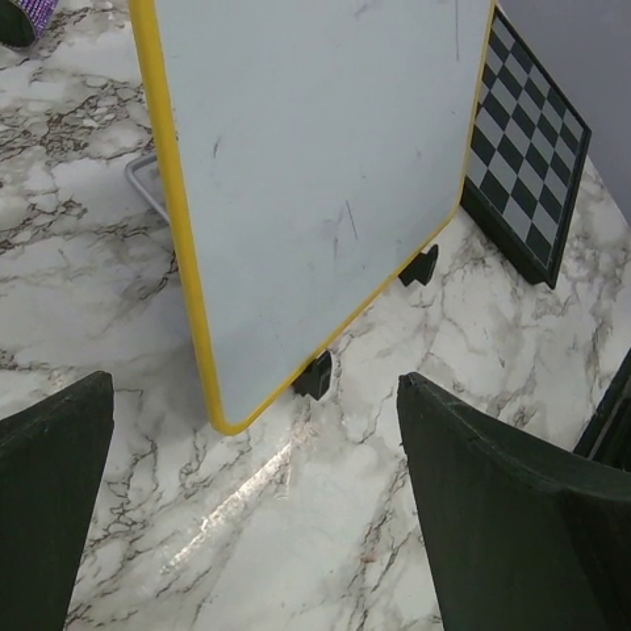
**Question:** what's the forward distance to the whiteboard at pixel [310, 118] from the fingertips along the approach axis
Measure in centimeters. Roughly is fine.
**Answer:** 12 centimeters.

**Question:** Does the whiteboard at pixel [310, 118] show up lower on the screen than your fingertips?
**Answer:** No.

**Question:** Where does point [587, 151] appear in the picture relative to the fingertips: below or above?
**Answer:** Above.

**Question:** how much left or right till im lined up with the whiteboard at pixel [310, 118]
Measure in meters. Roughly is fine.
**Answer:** Right by 0.02 meters.

